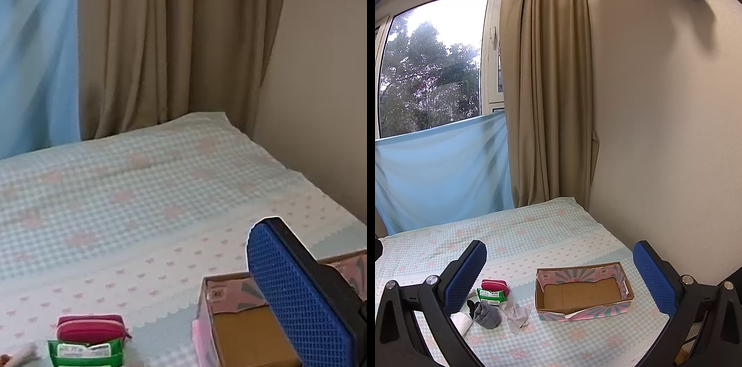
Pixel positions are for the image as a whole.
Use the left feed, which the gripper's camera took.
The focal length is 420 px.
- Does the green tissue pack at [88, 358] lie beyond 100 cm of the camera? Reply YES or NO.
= NO
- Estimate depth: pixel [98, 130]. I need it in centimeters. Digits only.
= 112.3
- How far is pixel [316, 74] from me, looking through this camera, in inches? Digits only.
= 42.8
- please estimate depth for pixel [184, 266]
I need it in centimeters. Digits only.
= 83.8
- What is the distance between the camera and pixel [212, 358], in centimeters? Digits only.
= 58.5
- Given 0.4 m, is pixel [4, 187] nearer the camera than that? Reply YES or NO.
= NO
